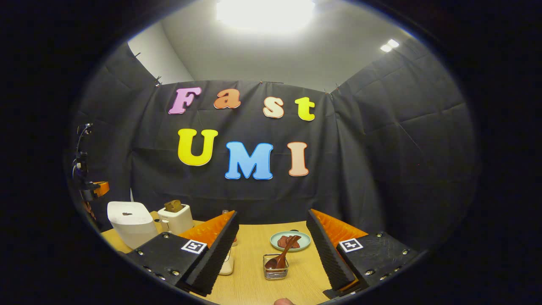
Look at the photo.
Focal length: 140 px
[request] Check if the spot at pixel (249, 245) is closer to camera than the spot at pixel (293, 60). Reply YES or NO.
[reply] YES.
[request] How far back from the lens is the spot at pixel (190, 139)?
[reply] 36.9 in.
[request] Measure the spot at pixel (236, 55) to the spot at pixel (249, 245), straight line.
[reply] 123.1 in.
[request] how far away is the spot at pixel (236, 55) from the camera in this shot
[reply] 75.7 in.
[request] Please determine whether the spot at pixel (249, 55) is closer to the camera than the spot at pixel (291, 122). Reply YES or NO.
[reply] NO.
[request] If I'm looking through this camera, how far away is the spot at pixel (271, 216)?
[reply] 36.9 in.
